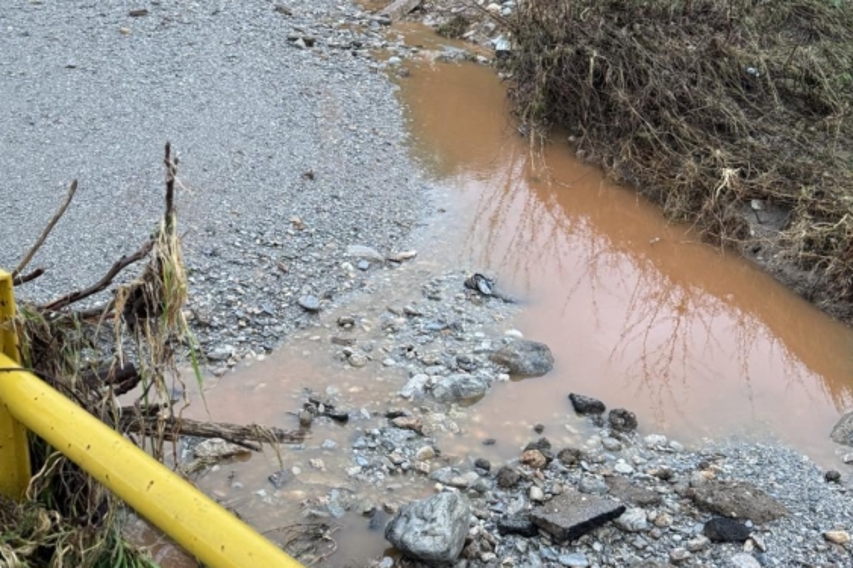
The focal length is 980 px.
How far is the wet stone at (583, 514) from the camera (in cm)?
340.2
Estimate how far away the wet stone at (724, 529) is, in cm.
342.0
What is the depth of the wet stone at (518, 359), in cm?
450.4
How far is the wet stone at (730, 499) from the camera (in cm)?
359.6
